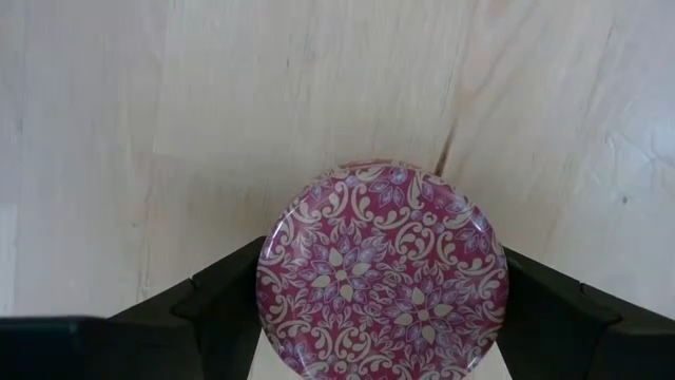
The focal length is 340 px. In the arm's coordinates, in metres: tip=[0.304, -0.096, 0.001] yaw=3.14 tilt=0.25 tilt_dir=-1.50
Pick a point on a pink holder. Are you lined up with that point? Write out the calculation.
Pink holder: pixel (382, 268)
Going straight down, the gripper lands at: (372, 253)
Gap right in the image ≈ 0.001 m
Gap up in the image ≈ 0.004 m
Image right, in the arm's axes = (cos(yaw), sin(yaw)) = (cos(3.14), sin(3.14)) = (-1.000, 0.002)
Image up, in the arm's axes = (-sin(yaw), cos(yaw)) = (-0.002, -1.000)
Move = gap right × image right + gap up × image up = 0.001 × (-1.000, 0.002) + 0.004 × (-0.002, -1.000) = (-0.001, -0.004) m
Target = tip + move = (0.304, -0.096) + (-0.001, -0.004) = (0.303, -0.100) m
Distance to move = √((-0.001)² + (-0.004)²) = 0.004 m
Lined up (within 0.02 m)? 0.004 < 0.02, so yes
